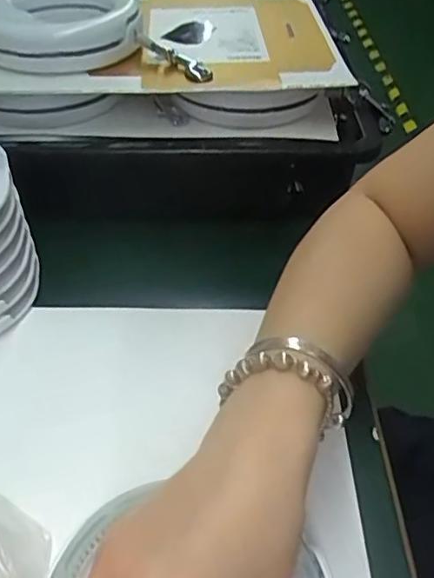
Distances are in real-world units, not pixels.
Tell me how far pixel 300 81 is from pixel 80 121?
0.563 feet

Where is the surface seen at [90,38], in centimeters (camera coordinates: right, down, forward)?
(-9.2, -18.2, 42.7)

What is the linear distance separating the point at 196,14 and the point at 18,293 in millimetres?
316

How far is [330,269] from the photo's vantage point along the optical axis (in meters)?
0.29

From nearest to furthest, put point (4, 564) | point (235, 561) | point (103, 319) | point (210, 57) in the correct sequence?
point (235, 561), point (4, 564), point (103, 319), point (210, 57)

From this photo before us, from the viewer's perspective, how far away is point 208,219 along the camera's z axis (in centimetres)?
47.7

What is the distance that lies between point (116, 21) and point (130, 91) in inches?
2.00

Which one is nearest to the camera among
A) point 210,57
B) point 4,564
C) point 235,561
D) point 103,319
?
point 235,561

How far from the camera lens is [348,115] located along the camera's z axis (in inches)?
20.20

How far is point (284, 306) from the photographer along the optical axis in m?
0.30

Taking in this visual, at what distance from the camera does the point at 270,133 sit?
0.46 metres

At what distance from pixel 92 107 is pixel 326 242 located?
0.744 feet

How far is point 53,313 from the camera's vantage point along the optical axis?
41.5cm

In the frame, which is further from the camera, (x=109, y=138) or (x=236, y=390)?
(x=109, y=138)

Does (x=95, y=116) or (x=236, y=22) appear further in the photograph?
(x=236, y=22)

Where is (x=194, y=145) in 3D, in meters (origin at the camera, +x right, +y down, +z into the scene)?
(-0.017, -0.108, 0.443)

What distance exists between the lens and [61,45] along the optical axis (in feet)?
1.37

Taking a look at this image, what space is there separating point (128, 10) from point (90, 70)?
2.01 inches

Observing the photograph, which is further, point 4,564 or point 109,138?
point 109,138

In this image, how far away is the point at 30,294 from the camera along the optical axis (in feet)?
1.36

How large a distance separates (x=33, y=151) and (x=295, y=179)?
7.96 inches

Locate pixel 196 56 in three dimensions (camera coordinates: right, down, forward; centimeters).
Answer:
(-1.6, -18.1, 46.0)

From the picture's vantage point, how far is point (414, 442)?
474mm
